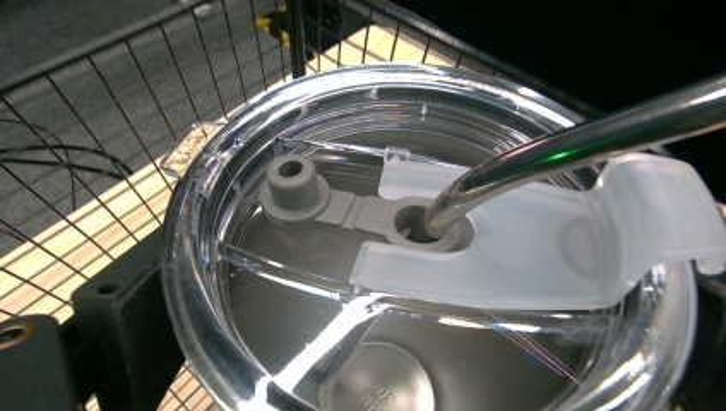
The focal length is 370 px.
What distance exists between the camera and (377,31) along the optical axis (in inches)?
17.13

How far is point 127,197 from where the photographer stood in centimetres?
27.6

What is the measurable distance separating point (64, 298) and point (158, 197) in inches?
3.39

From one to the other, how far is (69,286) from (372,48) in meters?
0.351

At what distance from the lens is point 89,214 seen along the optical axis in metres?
0.266

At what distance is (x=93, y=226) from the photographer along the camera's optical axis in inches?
10.22

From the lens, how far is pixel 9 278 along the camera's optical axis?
0.772 ft

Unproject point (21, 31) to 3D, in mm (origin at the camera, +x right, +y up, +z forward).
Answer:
(-1236, 630, 1339)

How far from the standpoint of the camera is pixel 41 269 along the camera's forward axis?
240mm

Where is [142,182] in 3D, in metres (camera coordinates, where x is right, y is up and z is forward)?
(-0.170, 0.018, 0.285)

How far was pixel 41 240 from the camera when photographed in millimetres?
251

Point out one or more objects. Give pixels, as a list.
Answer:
- metal straw [581,136]

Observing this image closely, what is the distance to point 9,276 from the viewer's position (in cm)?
23.6
